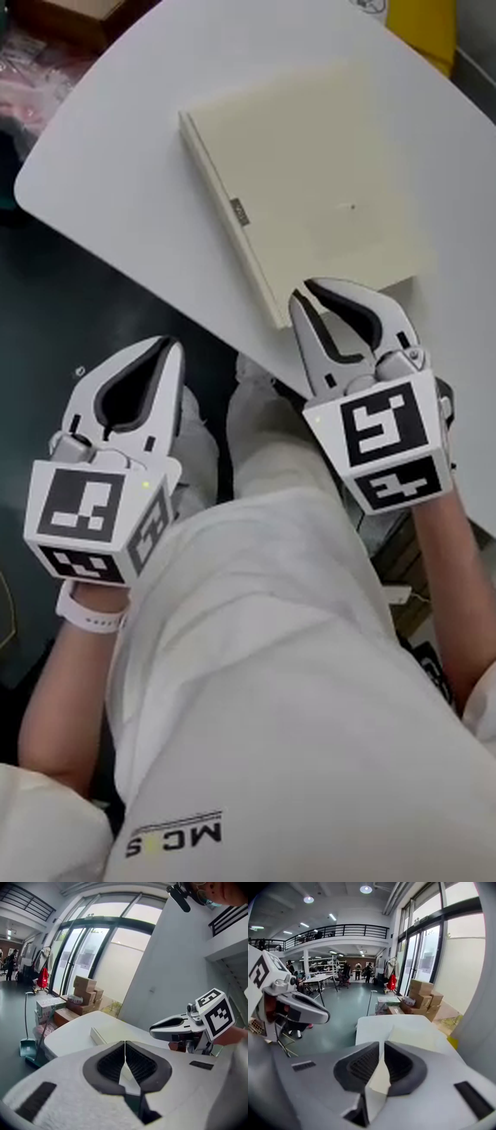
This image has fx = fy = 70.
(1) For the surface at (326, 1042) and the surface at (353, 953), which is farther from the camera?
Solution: the surface at (353, 953)
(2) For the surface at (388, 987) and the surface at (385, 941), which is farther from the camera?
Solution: the surface at (385, 941)
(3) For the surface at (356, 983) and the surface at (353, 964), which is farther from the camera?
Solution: the surface at (353, 964)
